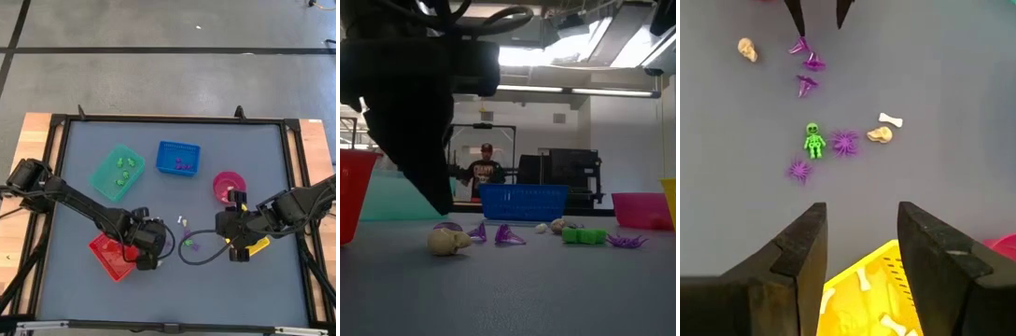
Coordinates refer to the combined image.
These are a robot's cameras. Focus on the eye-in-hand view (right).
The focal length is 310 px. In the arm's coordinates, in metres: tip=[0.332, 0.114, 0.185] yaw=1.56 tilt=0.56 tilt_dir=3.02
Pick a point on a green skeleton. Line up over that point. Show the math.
Green skeleton: at (812, 140)
Going straight down, the gripper lands at: (834, 224)
Offset right in the image ≈ -0.022 m
Offset up in the image ≈ 0.079 m
Image right, in the arm's axes = (cos(yaw), sin(yaw)) = (cos(1.56), sin(1.56)) = (0.011, 1.000)
Image up, in the arm's axes = (-sin(yaw), cos(yaw)) = (-1.000, 0.011)
Move = offset right × image right + offset up × image up = -0.022 × (0.011, 1.000) + 0.079 × (-1.000, 0.011) = (-0.079, -0.021) m
Target = tip + move = (0.332, 0.114) + (-0.079, -0.021) = (0.253, 0.093) m
Length of the move = √((-0.079)² + (-0.021)²) = 0.082 m
Lined up before the move (within 0.02 m)? 0.082 ≥ 0.02, so no
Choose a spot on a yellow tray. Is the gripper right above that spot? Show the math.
Yellow tray: at (863, 279)
Going straight down, the gripper lands at: (834, 224)
Offset right in the image ≈ 0.029 m
Offset up in the image ≈ -0.052 m
Image right, in the arm's axes = (cos(yaw), sin(yaw)) = (cos(1.56), sin(1.56)) = (0.011, 1.000)
Image up, in the arm's axes = (-sin(yaw), cos(yaw)) = (-1.000, 0.011)
Move = offset right × image right + offset up × image up = 0.029 × (0.011, 1.000) + (-0.052) × (-1.000, 0.011) = (0.052, 0.028) m
Target = tip + move = (0.332, 0.114) + (0.052, 0.028) = (0.384, 0.142) m
Length of the move = √(0.052² + 0.028²) = 0.059 m
Lined up (within 0.02 m)? 0.059 ≥ 0.02, so no
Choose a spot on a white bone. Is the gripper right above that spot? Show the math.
White bone: at (890, 118)
Going straight down, the gripper lands at: (834, 224)
Offset right in the image ≈ 0.058 m
Offset up in the image ≈ 0.107 m
Image right, in the arm's axes = (cos(yaw), sin(yaw)) = (cos(1.56), sin(1.56)) = (0.011, 1.000)
Image up, in the arm's axes = (-sin(yaw), cos(yaw)) = (-1.000, 0.011)
Move = offset right × image right + offset up × image up = 0.058 × (0.011, 1.000) + 0.107 × (-1.000, 0.011) = (-0.106, 0.059) m
Target = tip + move = (0.332, 0.114) + (-0.106, 0.059) = (0.226, 0.173) m
Length of the move = √((-0.106)² + 0.059²) = 0.121 m
Lined up (within 0.02 m)? 0.121 ≥ 0.02, so no
